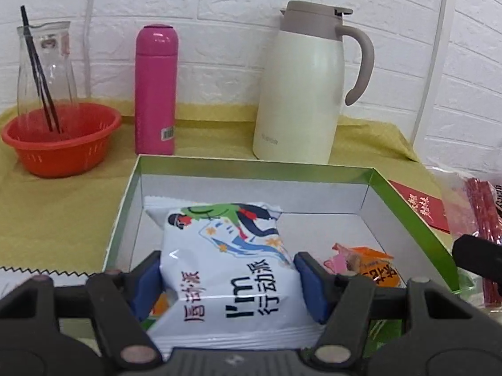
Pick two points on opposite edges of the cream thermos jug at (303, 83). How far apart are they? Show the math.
True span ~ 15.1 cm
Opposite edges: (263, 72), (359, 99)
Span in pixels = sqrt((359 - 263)**2 + (99 - 72)**2) = 100 px
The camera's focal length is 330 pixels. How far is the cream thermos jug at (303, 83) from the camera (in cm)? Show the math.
Depth = focal length * true span / span in pixels = 330 * 15.1 / 100 = 49.8 cm
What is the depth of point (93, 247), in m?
0.307
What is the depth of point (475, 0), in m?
0.530
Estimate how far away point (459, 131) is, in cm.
69.3
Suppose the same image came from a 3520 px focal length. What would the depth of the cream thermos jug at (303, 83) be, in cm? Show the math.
Depth = focal length * true span / span in pixels = 3520 * 15.1 / 100 = 531.5 cm
